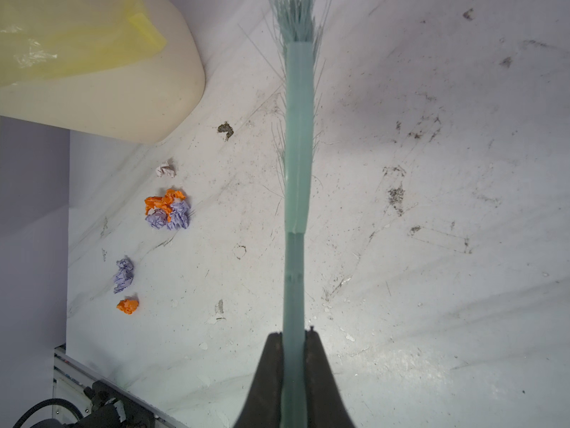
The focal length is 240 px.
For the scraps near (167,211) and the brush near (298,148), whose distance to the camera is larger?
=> The scraps
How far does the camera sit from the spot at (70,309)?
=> About 601 mm
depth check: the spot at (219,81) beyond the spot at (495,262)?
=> Yes
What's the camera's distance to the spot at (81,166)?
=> About 584 mm
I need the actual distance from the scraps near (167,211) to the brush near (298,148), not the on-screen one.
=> About 384 mm
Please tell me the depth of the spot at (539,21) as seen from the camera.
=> About 191 mm
